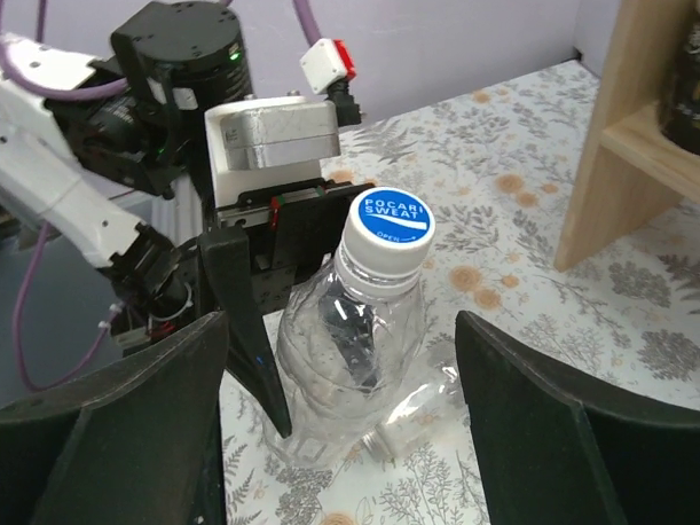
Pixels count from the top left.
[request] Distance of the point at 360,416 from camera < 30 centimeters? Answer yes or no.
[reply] yes
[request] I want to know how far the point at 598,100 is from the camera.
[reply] 38 centimeters
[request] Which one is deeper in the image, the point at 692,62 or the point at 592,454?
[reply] the point at 692,62
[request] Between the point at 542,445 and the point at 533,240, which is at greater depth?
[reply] the point at 533,240
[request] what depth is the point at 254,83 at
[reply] 74 centimeters
